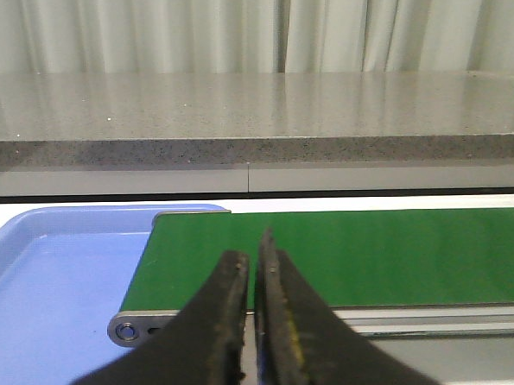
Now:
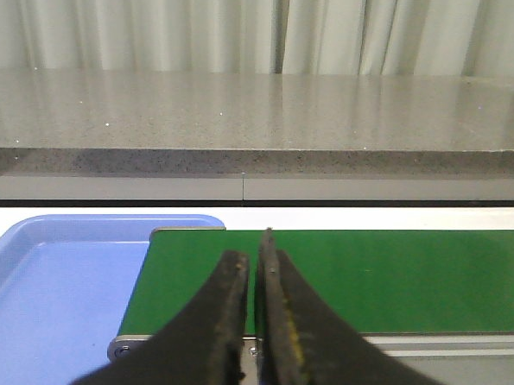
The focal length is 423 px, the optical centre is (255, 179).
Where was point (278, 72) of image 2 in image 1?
[281, 71]
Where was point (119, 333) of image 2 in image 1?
[120, 310]
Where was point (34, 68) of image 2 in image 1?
[38, 73]
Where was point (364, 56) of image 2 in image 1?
[367, 53]
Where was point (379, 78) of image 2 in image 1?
[383, 74]
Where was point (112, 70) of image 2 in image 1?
[115, 73]
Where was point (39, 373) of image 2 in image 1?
[37, 359]
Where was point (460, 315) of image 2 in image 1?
[479, 288]
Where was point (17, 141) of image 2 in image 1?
[18, 135]
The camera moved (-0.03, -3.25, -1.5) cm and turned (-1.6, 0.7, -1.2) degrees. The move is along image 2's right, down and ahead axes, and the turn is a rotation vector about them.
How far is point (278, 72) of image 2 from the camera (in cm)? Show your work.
Match in image 1: (281, 71)
Lens distortion: small
With the camera's turn undone = (281, 71) rotated by (1.6, -0.7, 1.2) degrees = (278, 59)
Shift in y = 59 − 72 = -13 px
Pixels from centre = 59 − 179 = -120 px
Depth = (focal length × move down − pixels from centre × move ahead) ÷ shift = (423 × (-3.25) − (-120) × (-1.5)) ÷ (-13) = (-1374.75 − 180) ÷ (-13) = -1554.75 ÷ (-13) = 119.6 cm
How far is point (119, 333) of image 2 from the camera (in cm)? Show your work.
Match in image 1: (120, 310)
Lens distortion: small
With the camera's turn undone = (120, 310) rotated by (1.6, -0.7, 1.2) degrees = (113, 295)
Shift in y = 295 − 333 = -38 px
Pixels from centre = 295 − 179 = 116 px
Depth = (focal length × move down − pixels from centre × move ahead) ÷ shift = (423 × (-3.25) − 116 × (-1.5)) ÷ (-38) = (-1374.75 − (-174)) ÷ (-38) = -1200.75 ÷ (-38) = 31.6 cm
